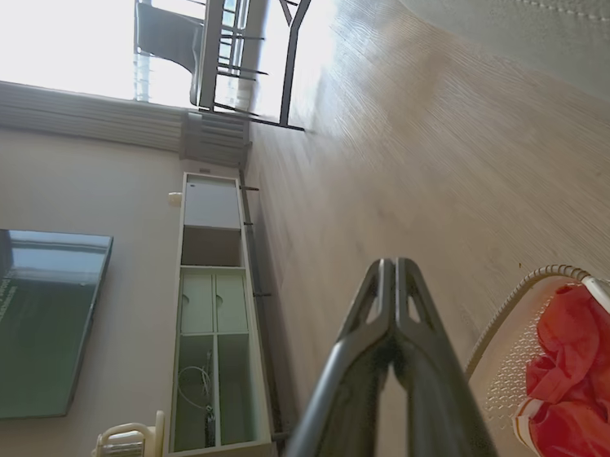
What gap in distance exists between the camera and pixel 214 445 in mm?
1609

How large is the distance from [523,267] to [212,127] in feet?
10.56

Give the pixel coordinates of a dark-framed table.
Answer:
(261, 35)

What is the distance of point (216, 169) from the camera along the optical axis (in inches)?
142.26

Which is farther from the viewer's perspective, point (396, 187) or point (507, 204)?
point (396, 187)

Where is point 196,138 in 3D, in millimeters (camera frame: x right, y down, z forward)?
(-862, -746, 3509)

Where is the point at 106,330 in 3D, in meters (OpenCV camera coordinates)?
(-0.970, 0.504, 2.283)

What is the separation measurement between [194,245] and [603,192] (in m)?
2.21

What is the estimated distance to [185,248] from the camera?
243.4 centimetres

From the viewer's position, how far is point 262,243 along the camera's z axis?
2.75 metres

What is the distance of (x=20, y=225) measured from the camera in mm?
2805

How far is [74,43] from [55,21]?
187mm

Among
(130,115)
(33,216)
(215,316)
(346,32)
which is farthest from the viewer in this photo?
(130,115)

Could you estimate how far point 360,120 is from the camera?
1.24 meters

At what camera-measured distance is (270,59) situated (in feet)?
8.91

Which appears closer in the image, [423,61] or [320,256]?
[423,61]

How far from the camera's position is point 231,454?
5.033 feet

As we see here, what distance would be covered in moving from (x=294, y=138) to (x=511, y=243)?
5.221 feet
